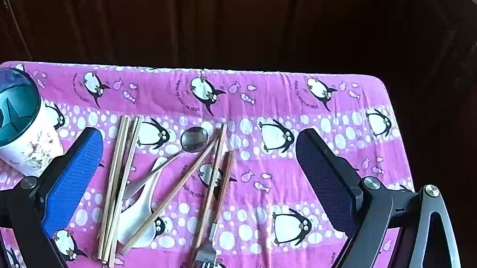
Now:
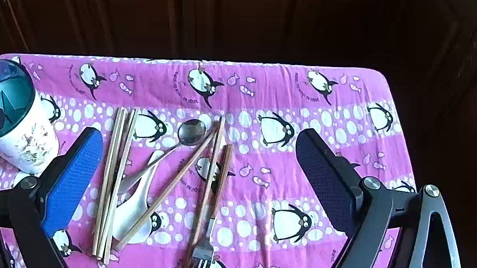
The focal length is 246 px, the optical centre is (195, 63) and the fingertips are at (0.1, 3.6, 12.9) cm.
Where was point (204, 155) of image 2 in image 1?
[206, 161]
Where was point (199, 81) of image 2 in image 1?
[201, 89]
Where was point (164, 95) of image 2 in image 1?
[166, 103]
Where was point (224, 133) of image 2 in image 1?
[225, 140]
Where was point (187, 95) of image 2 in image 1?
[189, 103]
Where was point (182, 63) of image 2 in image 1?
[184, 72]
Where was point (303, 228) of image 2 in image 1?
[303, 231]
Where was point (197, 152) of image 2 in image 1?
[200, 159]
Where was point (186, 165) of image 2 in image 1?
[189, 171]
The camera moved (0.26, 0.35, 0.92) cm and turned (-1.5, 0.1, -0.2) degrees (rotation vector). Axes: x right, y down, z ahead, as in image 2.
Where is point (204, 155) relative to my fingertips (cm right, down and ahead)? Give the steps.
Same point in image 1: (206, 161)
Lens distortion: small
Corrected for the turn = (206, 161) rotated by (1.5, -0.1, 0.2) degrees = (205, 154)
Shift in x = 205 - 204 = 1 px, too small to triangulate
Depth by eye ~ 32.4 cm
Right of the camera ~ 1.2 cm
Down from the camera ~ 12.7 cm
From the fingertips = (right, down, depth) - fingertips = (1.2, 12.7, 32.4) - (0.1, 3.6, 12.9) = (1.1, 9.1, 19.5) cm
Between the fingers? no
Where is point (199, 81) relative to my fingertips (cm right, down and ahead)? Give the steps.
Same point in image 1: (201, 89)
Lens distortion: small
Corrected for the turn = (201, 89) rotated by (1.5, -0.1, 0.2) degrees = (200, 83)
Shift in y = 83 - 81 = 2 px, too small to triangulate
Depth by eye ~ 37.6 cm
Right of the camera = (x - centre x) * depth / focal length = (199 - 195) * 37.6 / 246 = 0.6 cm
Down from the camera = (y - centre y) * depth / focal length = (81 - 63) * 37.6 / 246 = 2.8 cm
From the fingertips = (right, down, depth) - fingertips = (0.6, 2.8, 37.6) - (0.1, 3.6, 12.9) = (0.5, -0.8, 24.7) cm
Between the fingers? no
